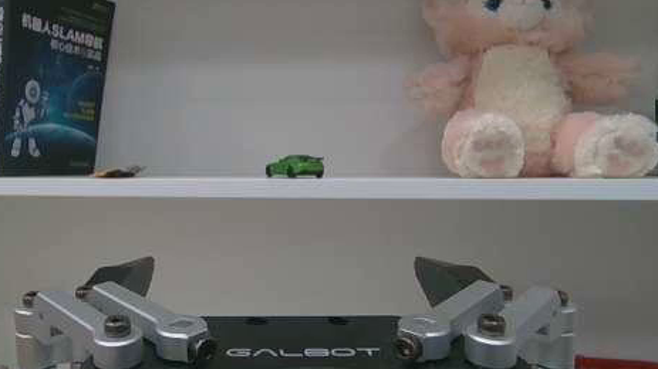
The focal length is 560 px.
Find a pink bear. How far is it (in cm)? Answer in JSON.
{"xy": [508, 26], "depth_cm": 61.9}
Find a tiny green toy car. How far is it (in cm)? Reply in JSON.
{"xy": [293, 166], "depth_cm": 58.6}
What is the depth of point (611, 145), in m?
0.51
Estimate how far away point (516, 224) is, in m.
0.73
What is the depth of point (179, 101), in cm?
81.1
